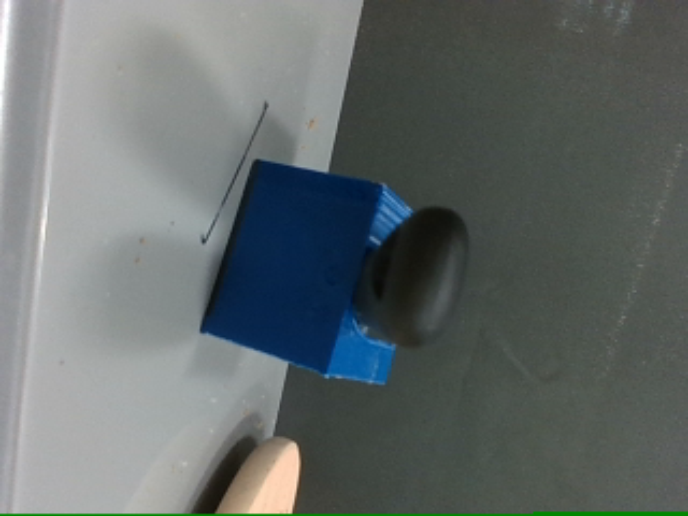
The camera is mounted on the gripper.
farther from camera (the spot at pixel (104, 310) vs the spot at pixel (407, 46)): the spot at pixel (407, 46)
more remote of the spot at pixel (620, 476) and the spot at pixel (125, 271): the spot at pixel (620, 476)
the spot at pixel (136, 194) depth value: 12.7 cm
